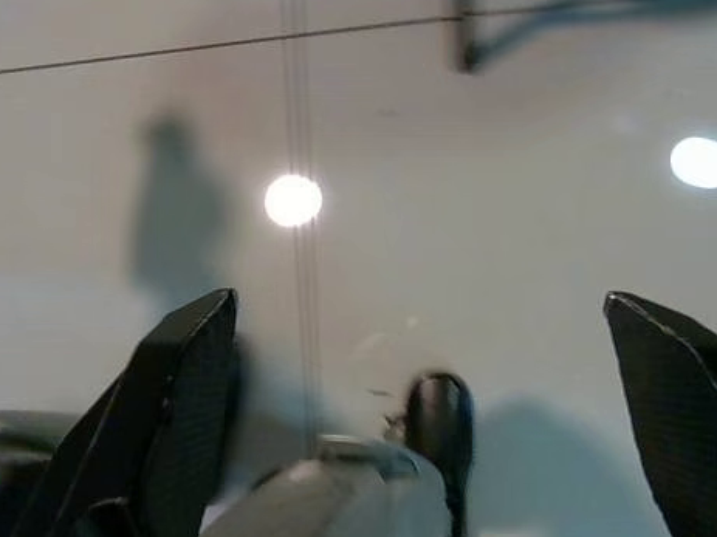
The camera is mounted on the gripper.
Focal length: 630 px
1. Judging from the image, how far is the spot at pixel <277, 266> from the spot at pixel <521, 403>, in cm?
30.3 centimetres
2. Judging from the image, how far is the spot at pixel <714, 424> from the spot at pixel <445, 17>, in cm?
65.5 centimetres
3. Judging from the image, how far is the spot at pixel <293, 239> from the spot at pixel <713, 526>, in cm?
63.9 centimetres
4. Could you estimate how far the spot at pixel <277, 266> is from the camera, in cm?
70.9 centimetres
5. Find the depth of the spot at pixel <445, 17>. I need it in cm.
66.3 centimetres
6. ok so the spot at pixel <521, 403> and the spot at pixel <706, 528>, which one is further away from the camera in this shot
The spot at pixel <521, 403>
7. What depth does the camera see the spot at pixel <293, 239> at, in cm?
70.5 centimetres
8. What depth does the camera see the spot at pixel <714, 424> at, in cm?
8.0 centimetres
